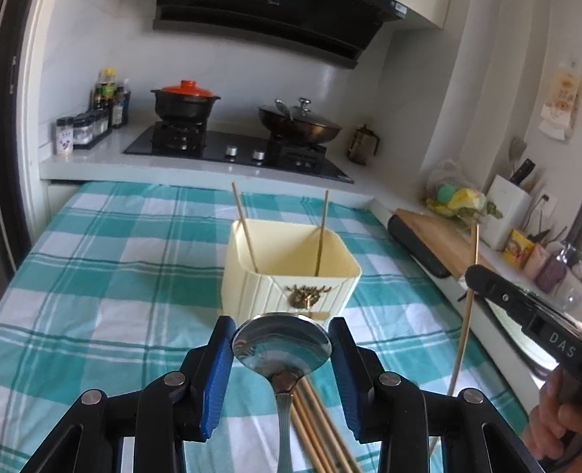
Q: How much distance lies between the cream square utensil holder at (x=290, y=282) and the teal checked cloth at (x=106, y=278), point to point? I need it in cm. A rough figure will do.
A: 30
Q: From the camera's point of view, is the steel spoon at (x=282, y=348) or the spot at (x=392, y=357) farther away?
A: spot at (x=392, y=357)
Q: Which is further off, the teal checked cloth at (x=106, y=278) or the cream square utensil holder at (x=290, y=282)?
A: teal checked cloth
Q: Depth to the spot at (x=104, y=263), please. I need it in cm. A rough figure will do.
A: 41
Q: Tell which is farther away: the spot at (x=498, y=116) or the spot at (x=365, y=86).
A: spot at (x=365, y=86)
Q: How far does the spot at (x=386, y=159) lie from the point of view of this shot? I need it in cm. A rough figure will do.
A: 118
